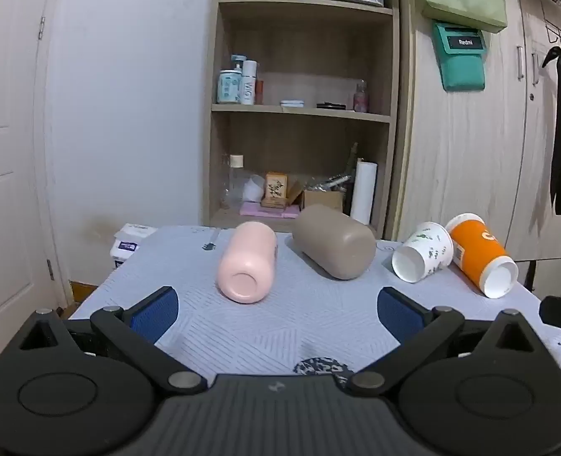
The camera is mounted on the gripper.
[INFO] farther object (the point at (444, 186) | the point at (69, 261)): point at (69, 261)
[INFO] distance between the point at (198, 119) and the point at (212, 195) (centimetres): 41.1
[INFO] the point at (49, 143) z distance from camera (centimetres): 109.8
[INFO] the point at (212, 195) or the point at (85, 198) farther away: point at (85, 198)
